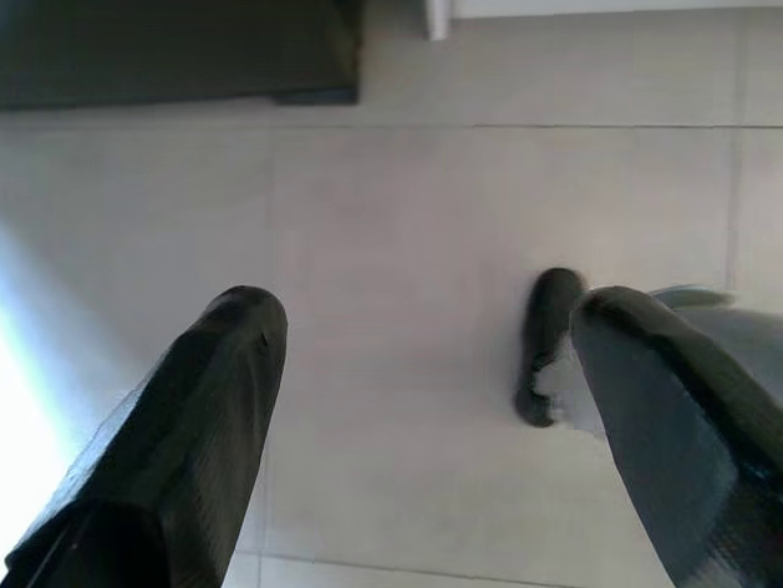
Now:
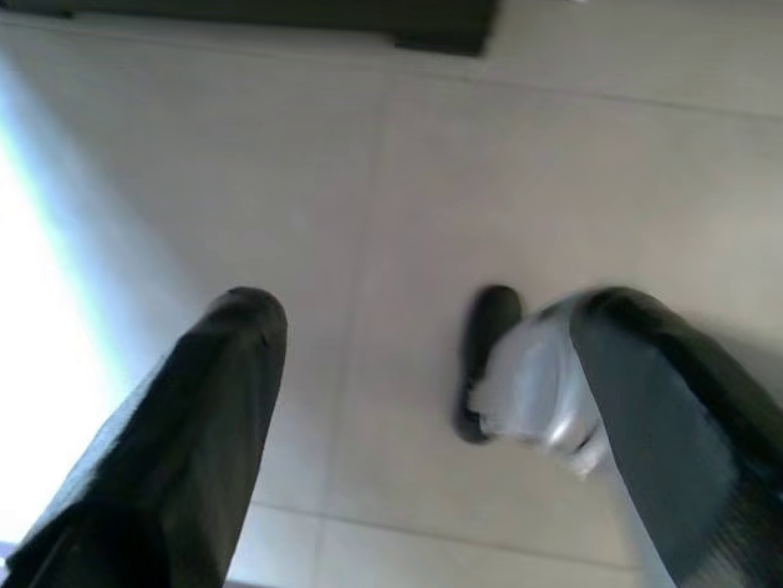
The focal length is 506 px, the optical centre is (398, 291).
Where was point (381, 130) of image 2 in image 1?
[272, 184]
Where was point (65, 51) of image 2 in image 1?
out of view
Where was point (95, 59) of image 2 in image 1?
[17, 137]
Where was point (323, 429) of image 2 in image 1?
hidden
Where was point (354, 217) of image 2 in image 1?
[253, 271]
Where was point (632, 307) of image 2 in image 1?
on the gripper
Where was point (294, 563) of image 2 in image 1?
out of view
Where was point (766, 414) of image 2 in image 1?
on the gripper
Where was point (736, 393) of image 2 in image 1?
on the gripper
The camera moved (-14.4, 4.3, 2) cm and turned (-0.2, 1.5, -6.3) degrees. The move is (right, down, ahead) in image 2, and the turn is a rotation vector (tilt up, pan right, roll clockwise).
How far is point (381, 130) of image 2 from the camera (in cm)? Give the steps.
Same point in image 1: (272, 184)
Lens distortion: small
Without the rotation = (272, 184) rotated by (0.2, -1.5, 6.3) degrees = (270, 167)
Disparity in x = 270 - 381 = -111 px
Pixels from centre = 270 - 398 = -128 px
Depth = (focal length × move right - pixels from centre × move ahead) / disparity = (506 × (-14.4) - (-128) × 2) / (-111) = (-7286.4 - (-256)) / (-111) = -7030.4 / (-111) = 63.3 cm
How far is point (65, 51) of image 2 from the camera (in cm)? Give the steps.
Same point in image 1: out of view, so can't triangulate
Depth by eye ≈ 82.1 cm
